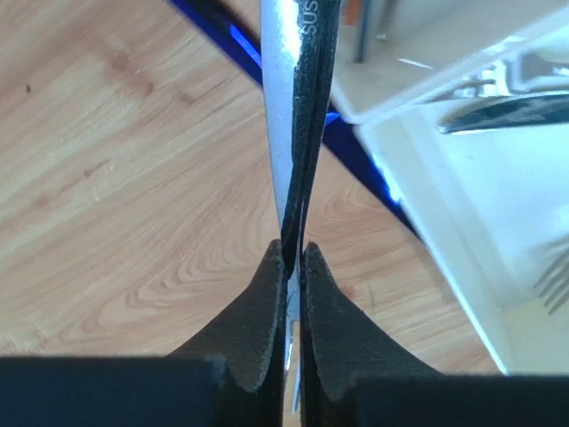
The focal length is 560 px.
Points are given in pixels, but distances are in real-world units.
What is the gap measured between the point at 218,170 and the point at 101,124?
0.217ft

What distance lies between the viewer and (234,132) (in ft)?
0.942

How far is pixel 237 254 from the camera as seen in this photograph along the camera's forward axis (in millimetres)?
327

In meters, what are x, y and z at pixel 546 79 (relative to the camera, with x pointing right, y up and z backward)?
(0.116, 0.059, -0.241)

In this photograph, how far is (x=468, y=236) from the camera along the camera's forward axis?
0.969ft

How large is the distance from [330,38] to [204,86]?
18.2cm

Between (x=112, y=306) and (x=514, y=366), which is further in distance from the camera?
(x=112, y=306)

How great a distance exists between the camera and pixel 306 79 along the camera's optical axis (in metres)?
0.105

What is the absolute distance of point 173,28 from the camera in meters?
0.263

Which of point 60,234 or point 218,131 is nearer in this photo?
point 218,131

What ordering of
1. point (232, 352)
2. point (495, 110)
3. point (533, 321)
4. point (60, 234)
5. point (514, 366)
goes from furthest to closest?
point (60, 234), point (533, 321), point (514, 366), point (495, 110), point (232, 352)

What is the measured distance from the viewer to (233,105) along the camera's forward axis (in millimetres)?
279

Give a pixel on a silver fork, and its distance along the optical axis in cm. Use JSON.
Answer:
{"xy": [303, 23], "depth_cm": 10.0}

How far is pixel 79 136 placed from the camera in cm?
30.1

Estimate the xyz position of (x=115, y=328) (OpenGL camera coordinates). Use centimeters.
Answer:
(-11.1, -7.4, -37.3)

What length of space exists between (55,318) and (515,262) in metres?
0.289

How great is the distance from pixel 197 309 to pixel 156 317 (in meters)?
0.029

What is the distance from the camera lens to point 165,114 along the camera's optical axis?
288 millimetres
